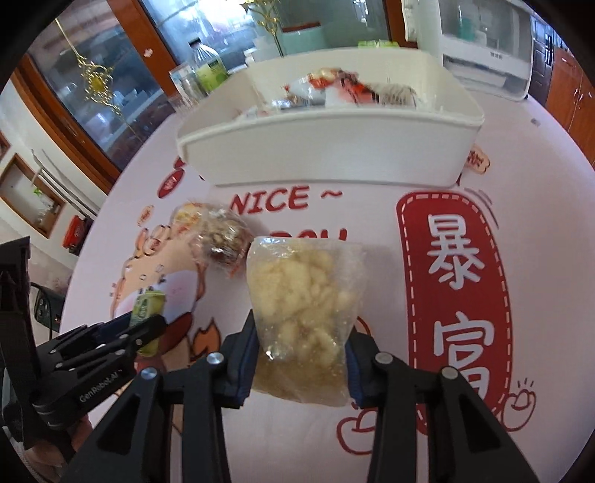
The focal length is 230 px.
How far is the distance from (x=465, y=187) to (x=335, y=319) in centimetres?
20.5

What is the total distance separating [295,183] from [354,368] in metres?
0.20

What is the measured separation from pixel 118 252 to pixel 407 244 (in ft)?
1.30

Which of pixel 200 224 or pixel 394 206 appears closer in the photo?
pixel 394 206

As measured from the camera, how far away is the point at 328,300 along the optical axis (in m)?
0.09

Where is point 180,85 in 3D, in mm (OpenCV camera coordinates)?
(-340, -492, 450)

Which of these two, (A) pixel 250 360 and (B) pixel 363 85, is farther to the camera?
(B) pixel 363 85

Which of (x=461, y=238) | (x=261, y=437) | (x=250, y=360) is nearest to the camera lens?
(x=250, y=360)

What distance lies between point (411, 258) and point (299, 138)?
0.14 m

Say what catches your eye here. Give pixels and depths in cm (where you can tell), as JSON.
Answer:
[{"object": "white bin", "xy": [335, 149], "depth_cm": 17.7}, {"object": "glass", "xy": [184, 87]}, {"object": "plastic bottle", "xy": [206, 60]}, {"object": "cartoon-printed tablecloth", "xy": [372, 223], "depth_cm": 19.0}]

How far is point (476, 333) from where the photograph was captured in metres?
0.12

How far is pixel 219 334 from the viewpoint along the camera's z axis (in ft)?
0.59

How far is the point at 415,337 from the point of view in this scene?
0.14 meters

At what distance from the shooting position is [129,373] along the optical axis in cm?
10.2

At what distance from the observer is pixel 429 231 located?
0.563 feet

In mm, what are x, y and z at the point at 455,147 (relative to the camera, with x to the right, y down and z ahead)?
(126, -86, 134)

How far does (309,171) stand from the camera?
213 mm

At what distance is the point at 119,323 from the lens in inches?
6.17
